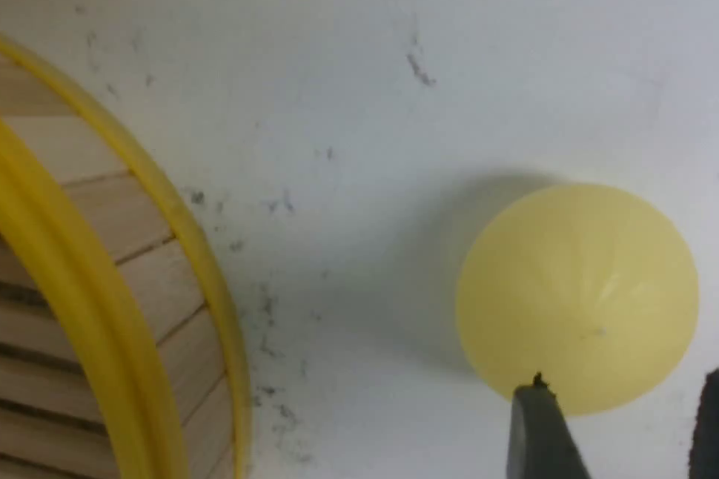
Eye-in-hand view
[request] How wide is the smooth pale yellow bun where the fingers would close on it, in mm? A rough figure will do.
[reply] 55 millimetres
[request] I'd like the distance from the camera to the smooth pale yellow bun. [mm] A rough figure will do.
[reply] 147 millimetres
